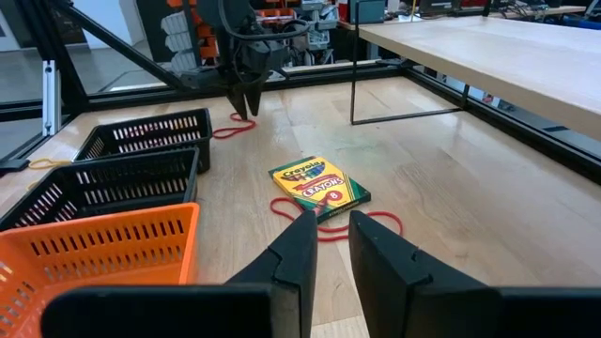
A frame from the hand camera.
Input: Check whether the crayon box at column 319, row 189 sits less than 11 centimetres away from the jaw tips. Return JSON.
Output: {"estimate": false}
